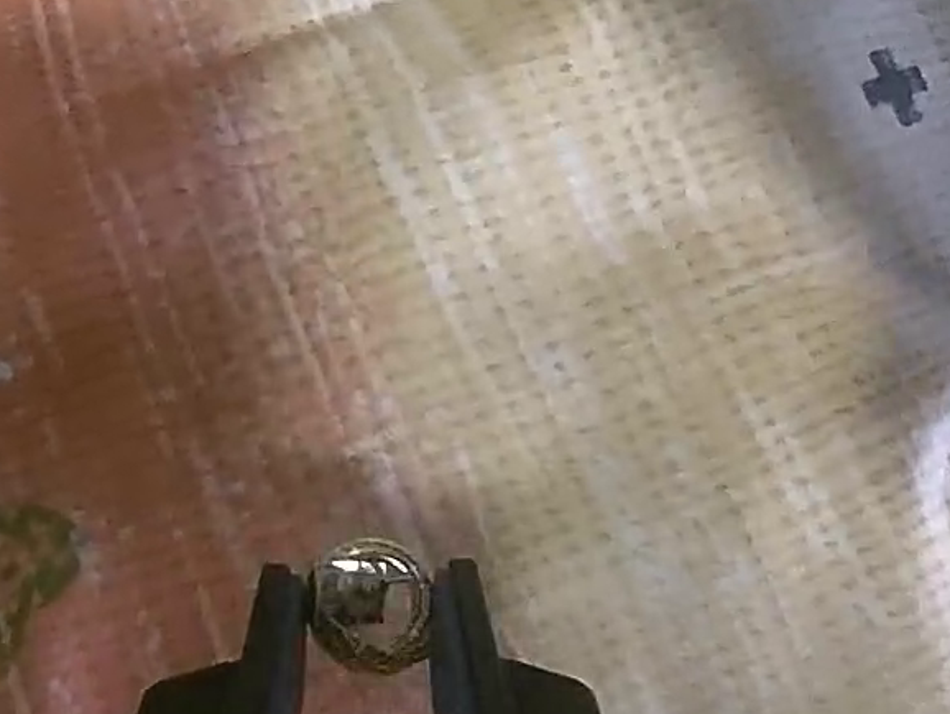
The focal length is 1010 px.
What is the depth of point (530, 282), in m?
0.165
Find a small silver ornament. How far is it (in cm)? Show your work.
Position in the image: (368, 593)
Edge pixels: (370, 540), (370, 673)
Apparent size = 673 − 540 = 133 px
Real size ≈ 1.7 cm
Distance from the camera = focal length × real size ÷ apparent size = 1010 × 1.7 ÷ 133 = 12.9 cm
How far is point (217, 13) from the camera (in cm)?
18.1
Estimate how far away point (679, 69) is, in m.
0.176
